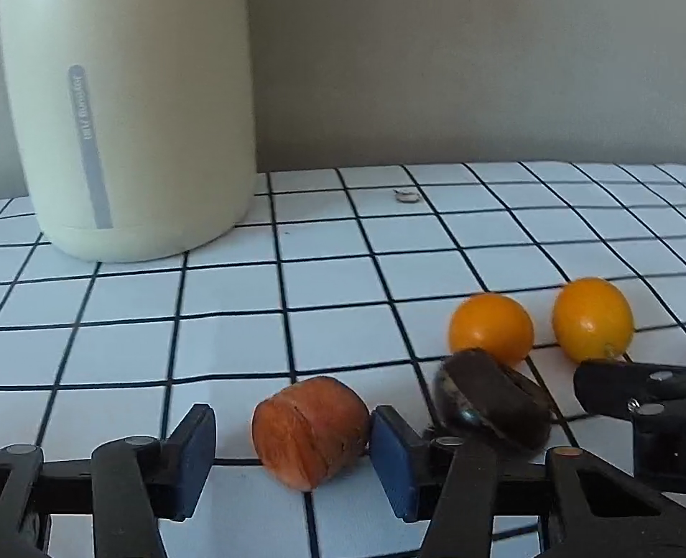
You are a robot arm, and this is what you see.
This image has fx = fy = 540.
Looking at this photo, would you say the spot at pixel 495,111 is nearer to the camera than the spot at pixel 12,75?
No.
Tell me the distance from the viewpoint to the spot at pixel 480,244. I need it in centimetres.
About 28.6 cm.
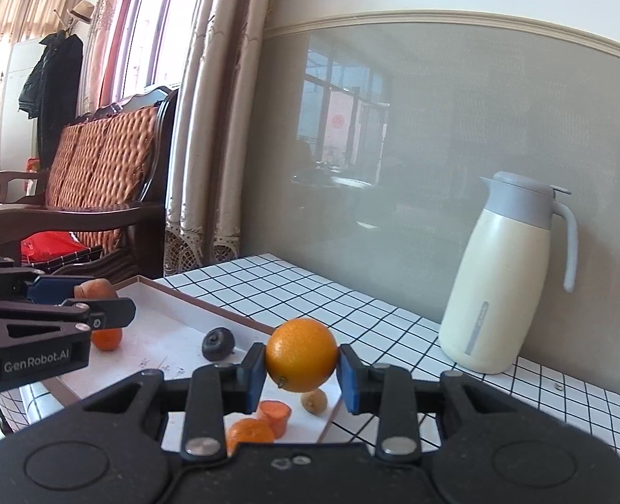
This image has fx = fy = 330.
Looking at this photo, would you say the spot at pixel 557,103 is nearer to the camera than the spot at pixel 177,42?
Yes.
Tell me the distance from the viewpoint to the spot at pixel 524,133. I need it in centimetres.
About 43.7 cm.
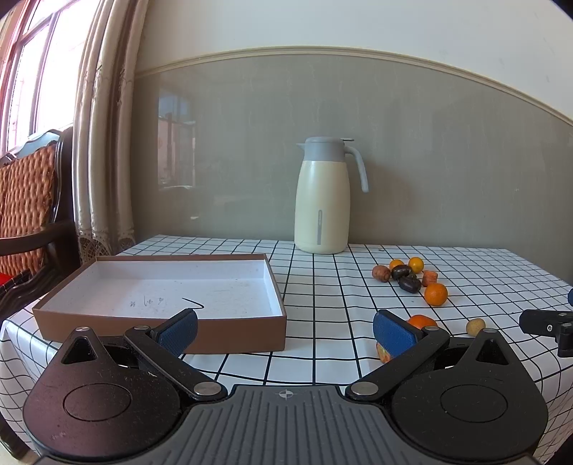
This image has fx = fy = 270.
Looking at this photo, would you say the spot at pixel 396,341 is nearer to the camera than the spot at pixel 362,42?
Yes.
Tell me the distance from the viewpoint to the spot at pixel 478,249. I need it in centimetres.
About 68.0 cm.
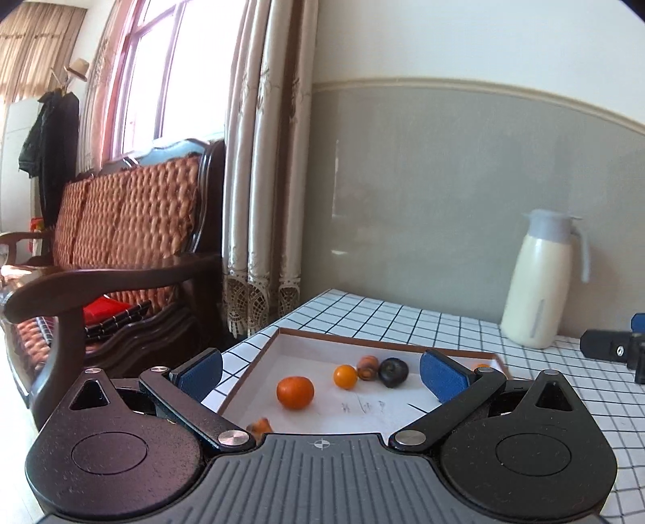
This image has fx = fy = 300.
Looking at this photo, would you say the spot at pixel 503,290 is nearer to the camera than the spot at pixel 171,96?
Yes.
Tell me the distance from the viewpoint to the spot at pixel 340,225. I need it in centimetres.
About 77.1 cm.
